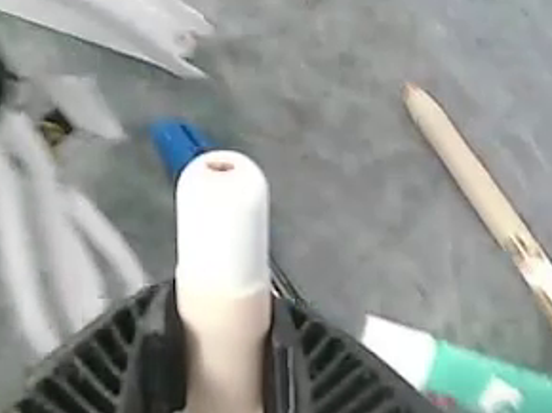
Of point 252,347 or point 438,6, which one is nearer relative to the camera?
point 252,347

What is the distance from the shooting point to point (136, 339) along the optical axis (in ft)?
0.39

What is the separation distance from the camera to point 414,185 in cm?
31.1

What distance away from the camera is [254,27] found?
0.34 m

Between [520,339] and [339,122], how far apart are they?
0.330 feet

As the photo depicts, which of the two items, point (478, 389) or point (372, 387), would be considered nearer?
point (372, 387)

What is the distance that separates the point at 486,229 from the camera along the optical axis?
30.6 centimetres

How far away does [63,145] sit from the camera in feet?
1.03

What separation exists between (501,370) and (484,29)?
0.14m

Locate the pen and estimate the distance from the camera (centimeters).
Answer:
[223,233], 11.9 centimeters

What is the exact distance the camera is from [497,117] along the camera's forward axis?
0.32 meters

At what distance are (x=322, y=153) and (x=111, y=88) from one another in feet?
0.27

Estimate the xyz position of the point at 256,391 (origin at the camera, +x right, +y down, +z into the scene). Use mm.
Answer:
(-3, 28, 132)

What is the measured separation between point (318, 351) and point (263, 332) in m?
0.01

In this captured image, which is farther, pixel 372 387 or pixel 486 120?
pixel 486 120

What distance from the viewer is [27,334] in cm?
28.8

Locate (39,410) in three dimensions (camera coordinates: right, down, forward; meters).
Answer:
(-0.028, 0.024, 0.102)

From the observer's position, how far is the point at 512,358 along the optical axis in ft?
0.95
